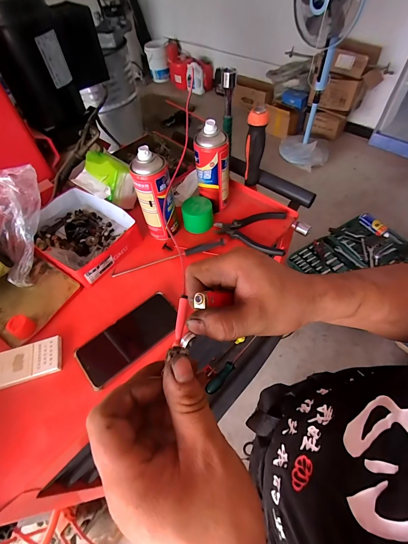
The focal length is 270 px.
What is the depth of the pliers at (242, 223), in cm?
55.2
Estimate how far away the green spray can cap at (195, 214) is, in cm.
56.7
